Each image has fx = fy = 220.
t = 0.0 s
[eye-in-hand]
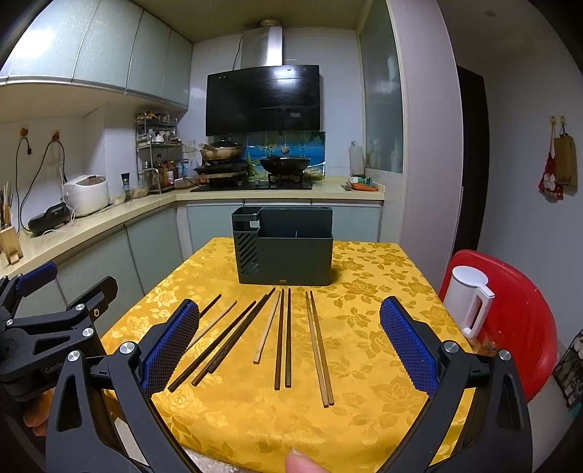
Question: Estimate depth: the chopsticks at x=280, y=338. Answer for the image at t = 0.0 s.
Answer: approx. 33.5 cm

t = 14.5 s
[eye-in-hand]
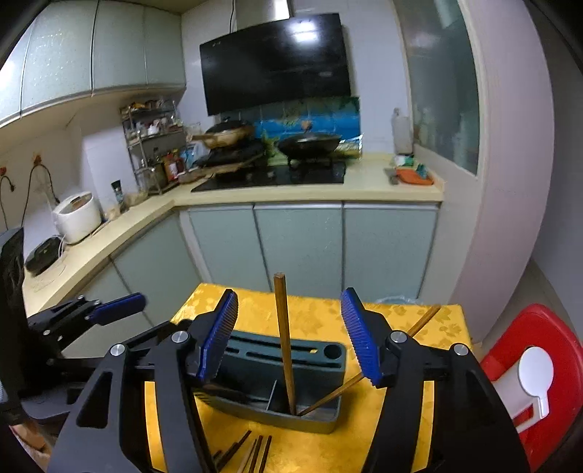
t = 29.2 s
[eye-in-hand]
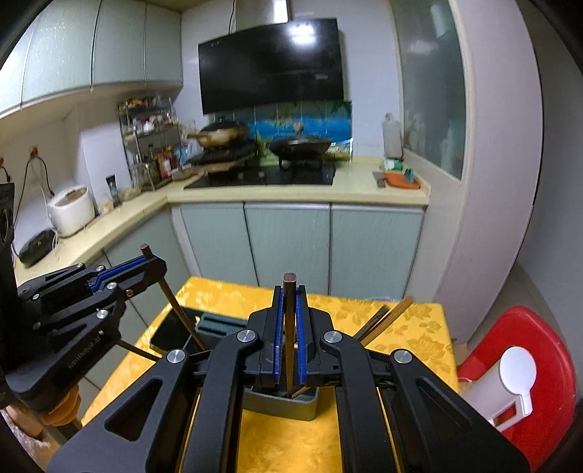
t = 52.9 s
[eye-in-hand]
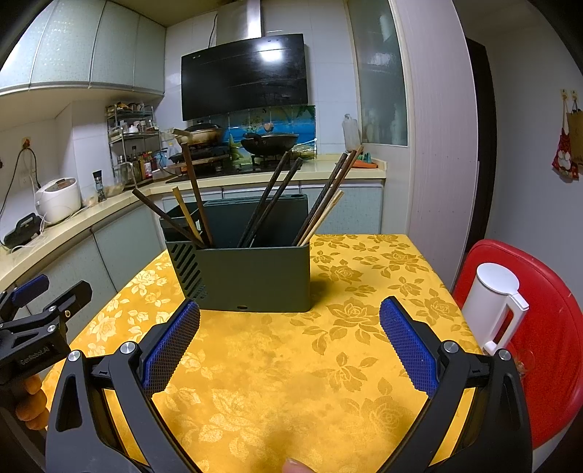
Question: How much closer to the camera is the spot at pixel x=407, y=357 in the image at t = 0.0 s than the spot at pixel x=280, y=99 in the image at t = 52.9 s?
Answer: 109.8 cm

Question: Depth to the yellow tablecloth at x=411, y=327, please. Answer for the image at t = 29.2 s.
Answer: approx. 38.6 cm

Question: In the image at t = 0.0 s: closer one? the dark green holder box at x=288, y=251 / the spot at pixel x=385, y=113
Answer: the dark green holder box at x=288, y=251

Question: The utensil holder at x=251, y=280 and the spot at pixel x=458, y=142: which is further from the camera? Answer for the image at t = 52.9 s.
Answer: the spot at pixel x=458, y=142

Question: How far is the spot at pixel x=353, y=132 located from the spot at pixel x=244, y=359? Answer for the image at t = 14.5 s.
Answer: approx. 126.3 cm

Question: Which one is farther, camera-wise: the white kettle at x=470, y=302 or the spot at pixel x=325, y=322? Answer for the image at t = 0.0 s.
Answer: the white kettle at x=470, y=302

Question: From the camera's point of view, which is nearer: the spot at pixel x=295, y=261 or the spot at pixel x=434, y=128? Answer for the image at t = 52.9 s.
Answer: the spot at pixel x=295, y=261

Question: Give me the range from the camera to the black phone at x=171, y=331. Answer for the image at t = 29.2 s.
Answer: approx. 25.5 cm

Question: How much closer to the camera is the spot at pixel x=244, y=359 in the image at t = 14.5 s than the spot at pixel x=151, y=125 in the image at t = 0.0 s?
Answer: 100.2 cm

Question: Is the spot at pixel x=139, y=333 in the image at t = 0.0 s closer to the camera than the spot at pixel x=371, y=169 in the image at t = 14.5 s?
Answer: yes

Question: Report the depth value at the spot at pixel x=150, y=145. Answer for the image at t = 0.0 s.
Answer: approx. 118.5 cm

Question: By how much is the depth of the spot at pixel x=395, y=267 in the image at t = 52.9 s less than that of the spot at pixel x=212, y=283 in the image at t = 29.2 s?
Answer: 15.3 cm

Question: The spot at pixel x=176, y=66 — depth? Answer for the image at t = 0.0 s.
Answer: approx. 117.8 cm

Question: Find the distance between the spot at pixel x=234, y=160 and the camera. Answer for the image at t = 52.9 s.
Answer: approx. 147.6 cm

